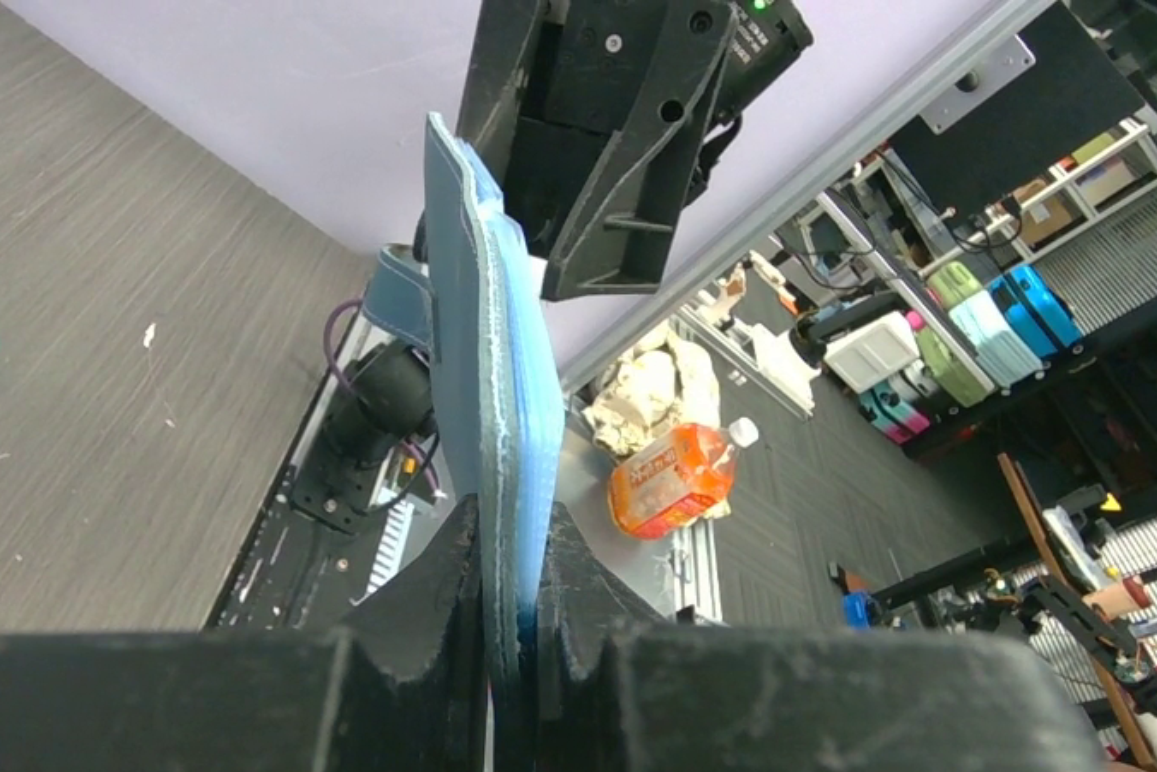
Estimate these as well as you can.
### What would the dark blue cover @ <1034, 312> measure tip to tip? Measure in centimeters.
Maybe 50.7 cm.

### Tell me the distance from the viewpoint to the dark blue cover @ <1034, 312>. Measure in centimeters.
I'd estimate 405.5 cm.

